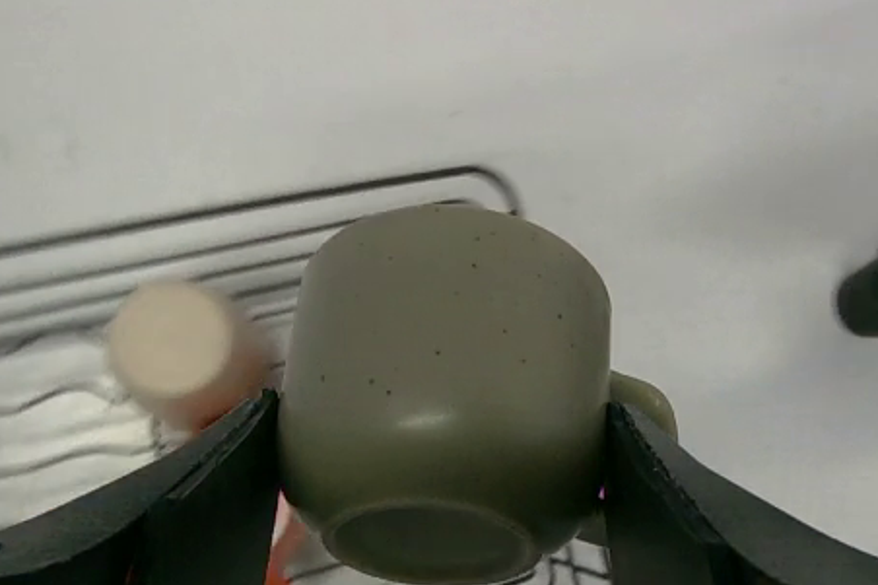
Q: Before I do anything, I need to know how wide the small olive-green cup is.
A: It measures about 6.9 centimetres.
